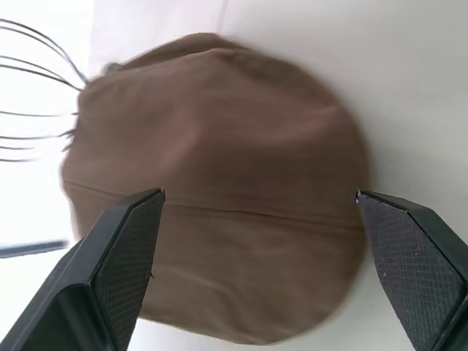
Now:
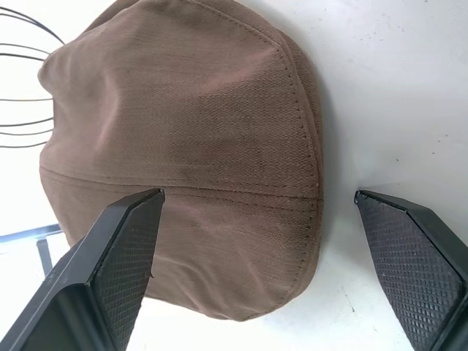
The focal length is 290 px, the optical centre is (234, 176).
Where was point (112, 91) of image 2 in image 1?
[188, 120]
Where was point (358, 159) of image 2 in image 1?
hidden
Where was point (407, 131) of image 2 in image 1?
[437, 183]
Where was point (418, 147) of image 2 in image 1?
[445, 195]
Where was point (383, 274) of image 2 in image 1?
on the gripper
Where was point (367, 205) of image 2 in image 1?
on the gripper
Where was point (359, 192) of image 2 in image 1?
on the gripper
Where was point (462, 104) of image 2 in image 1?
out of view
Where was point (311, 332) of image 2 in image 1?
out of view
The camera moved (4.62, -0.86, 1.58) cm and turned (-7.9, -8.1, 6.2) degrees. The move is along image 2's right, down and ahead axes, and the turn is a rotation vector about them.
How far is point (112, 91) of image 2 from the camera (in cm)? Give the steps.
Match in image 1: (188, 120)
Lens distortion: small
Corrected for the turn = (188, 120) rotated by (7.9, 8.1, -6.2) degrees = (220, 82)
Parallax in x = 220 − 112 = 108 px
Pixels from centre = 220 − 234 = -14 px
Depth = (focal length × move right − pixels from centre × move ahead) / parallax = (290 × 4.62 − (-14) × 1.58) / 108 = (1339.8 − (-22.12)) / 108 = 1361.92 / 108 = 12.6 cm
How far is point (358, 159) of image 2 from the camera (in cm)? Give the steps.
Match in image 1: hidden, so can't triangulate
Estimated depth ≈ 10.1 cm
